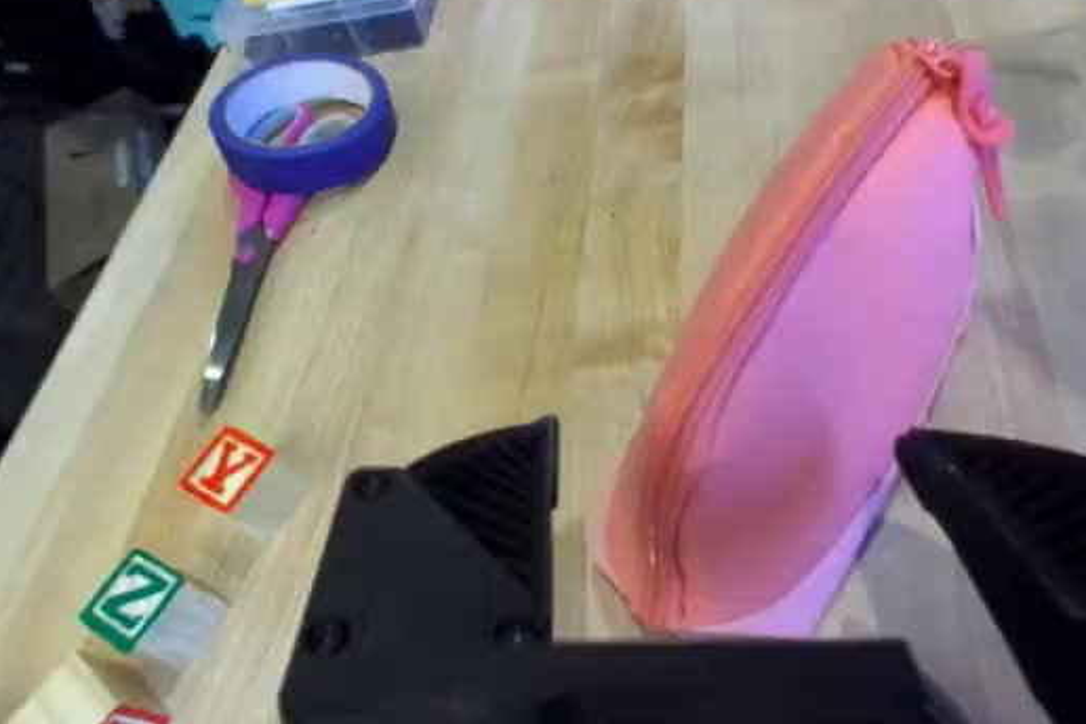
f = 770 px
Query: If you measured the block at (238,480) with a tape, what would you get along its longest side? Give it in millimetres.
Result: 42 mm or so.
